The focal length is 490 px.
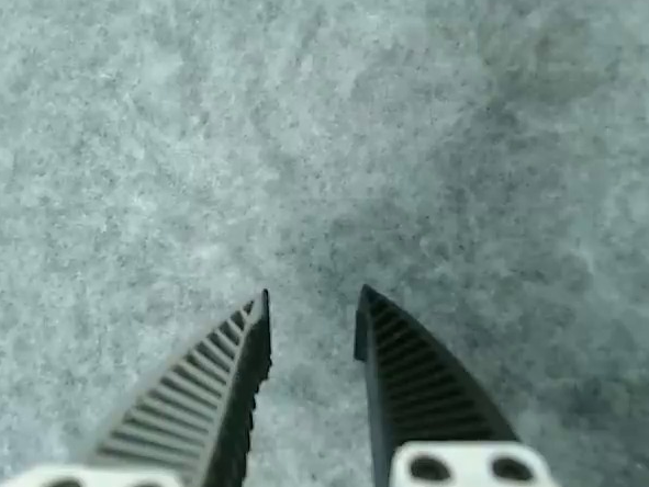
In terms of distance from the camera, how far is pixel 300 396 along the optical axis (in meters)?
0.143

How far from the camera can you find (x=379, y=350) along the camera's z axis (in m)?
0.106

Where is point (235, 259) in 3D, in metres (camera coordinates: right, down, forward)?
(-0.027, 0.005, 0.150)

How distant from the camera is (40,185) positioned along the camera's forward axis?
166 millimetres

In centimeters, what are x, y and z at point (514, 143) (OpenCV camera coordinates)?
(5.1, -2.7, 13.5)

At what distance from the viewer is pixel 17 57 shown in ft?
0.561

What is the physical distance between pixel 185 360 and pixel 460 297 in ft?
0.245

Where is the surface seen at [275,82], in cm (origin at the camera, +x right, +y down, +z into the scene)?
(-1.5, -4.9, 15.1)

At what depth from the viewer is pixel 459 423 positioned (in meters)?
0.086

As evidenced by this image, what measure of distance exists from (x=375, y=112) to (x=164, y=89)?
68 millimetres

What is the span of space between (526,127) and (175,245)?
0.354ft

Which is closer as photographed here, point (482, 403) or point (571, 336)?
point (482, 403)

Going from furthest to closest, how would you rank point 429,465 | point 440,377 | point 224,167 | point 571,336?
point 224,167 → point 571,336 → point 440,377 → point 429,465

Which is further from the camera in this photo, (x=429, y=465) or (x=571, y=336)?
(x=571, y=336)

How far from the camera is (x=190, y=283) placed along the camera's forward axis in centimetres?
15.3

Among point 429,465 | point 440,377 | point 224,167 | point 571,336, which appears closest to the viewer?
point 429,465

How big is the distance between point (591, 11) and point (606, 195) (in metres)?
0.050

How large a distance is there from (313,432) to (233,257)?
0.185 feet

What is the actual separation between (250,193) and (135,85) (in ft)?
0.176

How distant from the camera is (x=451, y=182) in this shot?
0.453ft

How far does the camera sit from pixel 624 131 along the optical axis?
0.426ft

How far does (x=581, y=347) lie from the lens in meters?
0.129

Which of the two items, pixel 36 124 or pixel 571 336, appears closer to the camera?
pixel 571 336
